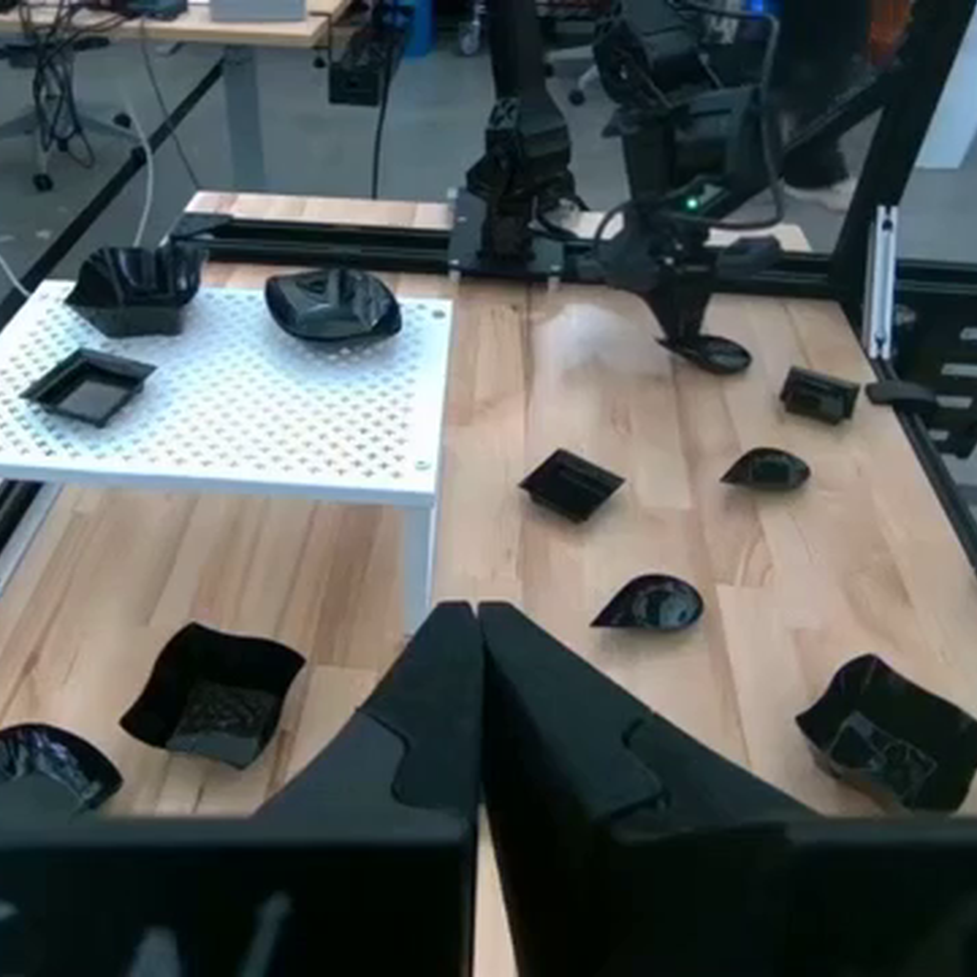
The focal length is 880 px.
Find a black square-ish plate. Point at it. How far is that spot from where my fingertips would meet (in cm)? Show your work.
Where the fingertips would meet: pixel (482, 650), depth ≈ 11.0 cm
Black square-ish plate: pixel (210, 704), depth ≈ 53.2 cm
Forward = object depth - fingertip depth = 53.2 - 11.0 = 42.2 cm
Right of the fingertips ≈ -12.6 cm
Down from the fingertips ≈ 10.6 cm
Straight-line distance = sqrt(forward^2 + right^2 + down^2) = sqrt(42.2^2 + (-12.6)^2 + 10.6^2) = 45.3 cm
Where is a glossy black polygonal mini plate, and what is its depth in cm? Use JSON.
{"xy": [896, 742], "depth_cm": 50.6}
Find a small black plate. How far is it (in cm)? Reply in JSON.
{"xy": [96, 381], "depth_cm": 55.5}
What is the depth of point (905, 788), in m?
0.487
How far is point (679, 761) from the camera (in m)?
0.066
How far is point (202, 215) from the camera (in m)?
1.035
